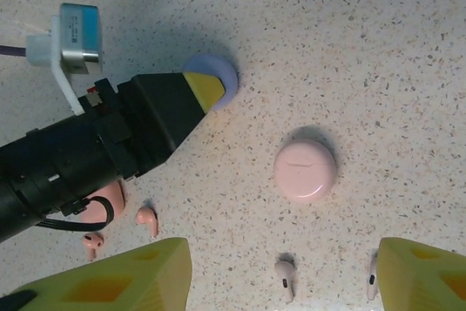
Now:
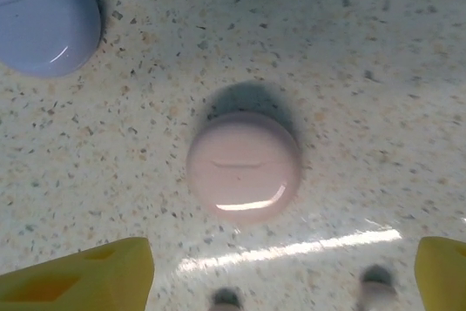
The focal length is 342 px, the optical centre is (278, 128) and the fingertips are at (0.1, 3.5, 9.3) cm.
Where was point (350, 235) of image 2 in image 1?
[366, 224]
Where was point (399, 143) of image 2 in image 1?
[396, 165]
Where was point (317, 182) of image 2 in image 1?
[346, 186]
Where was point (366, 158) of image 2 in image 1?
[376, 173]
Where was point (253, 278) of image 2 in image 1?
[304, 248]
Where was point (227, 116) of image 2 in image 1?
[298, 140]
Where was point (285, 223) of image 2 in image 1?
[326, 211]
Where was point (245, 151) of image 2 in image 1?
[303, 158]
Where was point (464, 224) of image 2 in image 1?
[441, 224]
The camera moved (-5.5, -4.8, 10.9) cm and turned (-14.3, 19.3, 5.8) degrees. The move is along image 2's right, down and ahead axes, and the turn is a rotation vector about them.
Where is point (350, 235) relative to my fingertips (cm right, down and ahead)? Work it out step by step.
In image 1: (366, 224)
Lens distortion: small
Without the rotation = (366, 224) rotated by (14.3, -19.3, -5.8) degrees = (252, 131)
Shift in y = 131 − 235 = -104 px
Pixels from centre = 131 − 128 = 3 px
Depth = (focal length × move down − pixels from centre × move ahead) / shift = (342 × (-4.8) − 3 × 10.9) / (-104) = (-1641.6 − 32.7) / (-104) = -1674.3 / (-104) = 16.1 cm
Right of the camera = (x − centre x) × depth / focal length = (350 − 278) × 16.1 / 342 = 3.4 cm
Down from the camera = (y − centre y) × depth / focal length = (235 − 128) × 16.1 / 342 = 5.0 cm
From the fingertips = (right, down, depth) − fingertips = (3.4, 5.0, 16.1) − (0.1, 3.5, 9.3) = (3.3, 1.5, 6.8) cm
Between the fingers? no
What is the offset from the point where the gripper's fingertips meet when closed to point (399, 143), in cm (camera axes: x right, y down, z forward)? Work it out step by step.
In image 1: (396, 165)
Lens distortion: small
Without the rotation = (396, 165) rotated by (14.3, -19.3, -5.8) degrees = (275, 73)
Shift in x = 275 − 399 = -124 px
Pixels from centre = 275 − 278 = -3 px
Depth = (focal length × move right − pixels from centre × move ahead) / shift = (342 × (-5.5) − (-3) × 10.9) / (-124) = (-1881 − (-32.7)) / (-124) = -1848.3 / (-124) = 14.9 cm
Right of the camera = (x − centre x) × depth / focal length = (399 − 278) × 14.9 / 342 = 5.3 cm
Down from the camera = (y − centre y) × depth / focal length = (143 − 128) × 14.9 / 342 = 0.7 cm
From the fingertips = (right, down, depth) − fingertips = (5.3, 0.7, 14.9) − (0.1, 3.5, 9.3) = (5.2, -2.8, 5.6) cm
Between the fingers? no
